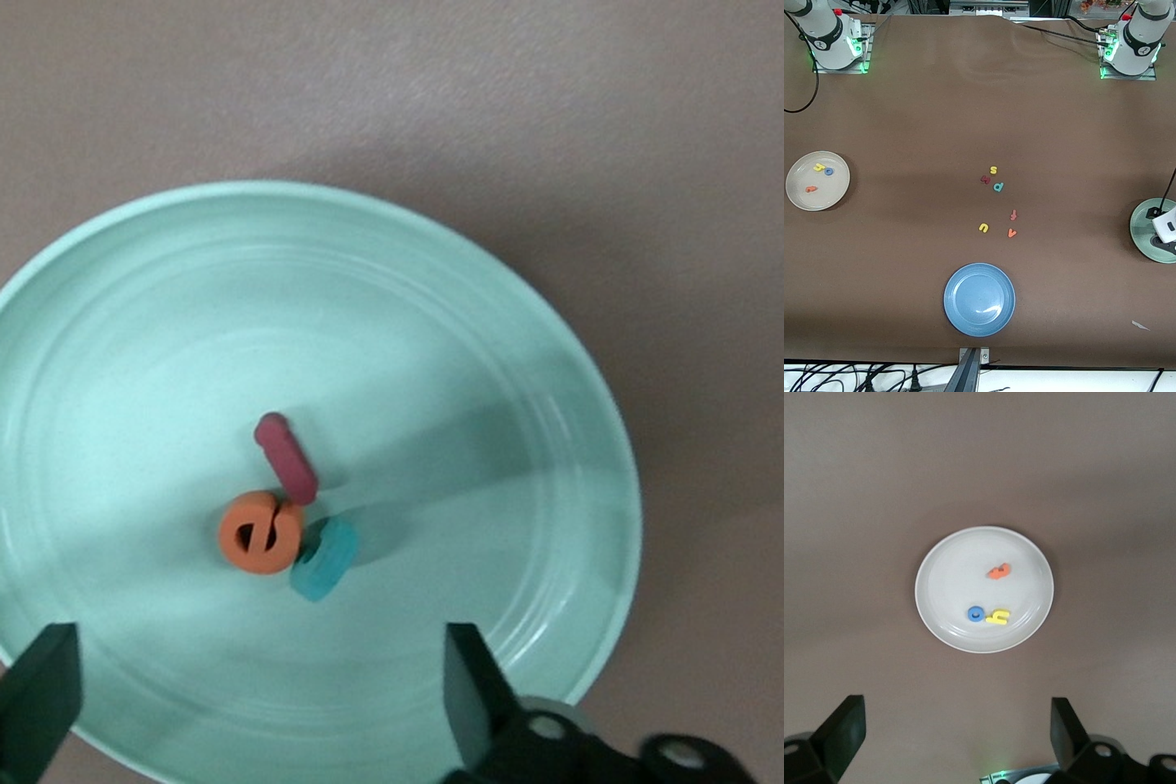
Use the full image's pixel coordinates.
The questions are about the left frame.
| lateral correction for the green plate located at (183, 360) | 2.4 centimetres left |
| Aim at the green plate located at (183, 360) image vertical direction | Up |
